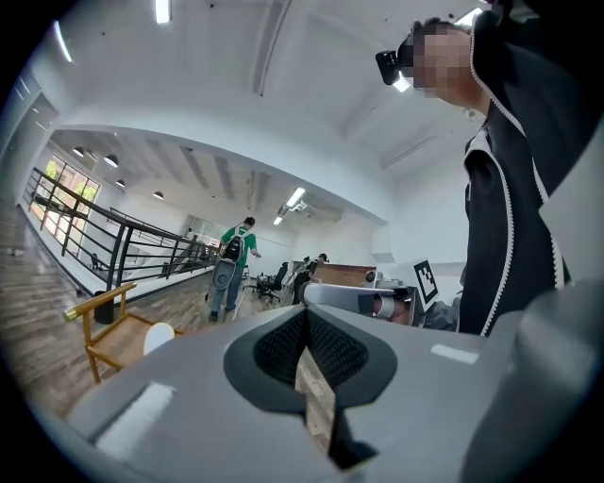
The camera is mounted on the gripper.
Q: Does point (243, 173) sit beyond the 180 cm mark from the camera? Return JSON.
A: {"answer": true}
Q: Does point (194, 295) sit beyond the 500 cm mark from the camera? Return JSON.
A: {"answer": false}
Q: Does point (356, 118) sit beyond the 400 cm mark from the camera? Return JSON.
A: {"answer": false}
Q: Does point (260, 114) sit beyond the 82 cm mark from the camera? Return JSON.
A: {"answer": true}
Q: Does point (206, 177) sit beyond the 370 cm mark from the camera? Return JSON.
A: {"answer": true}
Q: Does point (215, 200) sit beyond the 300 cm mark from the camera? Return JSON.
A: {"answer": true}
